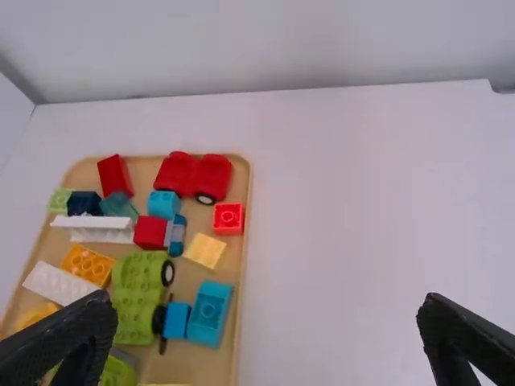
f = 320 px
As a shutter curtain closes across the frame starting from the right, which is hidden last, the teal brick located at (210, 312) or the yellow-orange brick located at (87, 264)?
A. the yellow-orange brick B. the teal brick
A
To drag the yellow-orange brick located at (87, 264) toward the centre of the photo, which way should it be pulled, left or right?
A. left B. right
B
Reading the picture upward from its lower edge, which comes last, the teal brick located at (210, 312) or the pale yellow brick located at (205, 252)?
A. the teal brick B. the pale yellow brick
B
